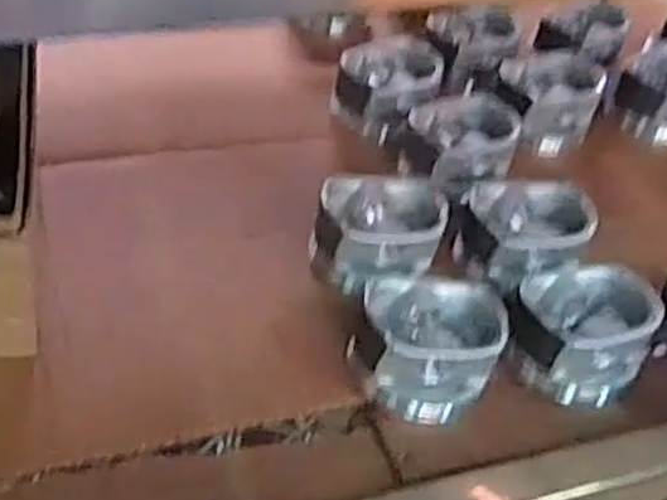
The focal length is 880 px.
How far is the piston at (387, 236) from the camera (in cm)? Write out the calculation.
Edge pixels: (311, 234), (444, 234)
Physical span: about 8.3 cm
Span in the image = 444 - 311 = 133 px
Distance = focal length * physical span / span in the image = 880 * 8.3 / 133 = 54.9 cm
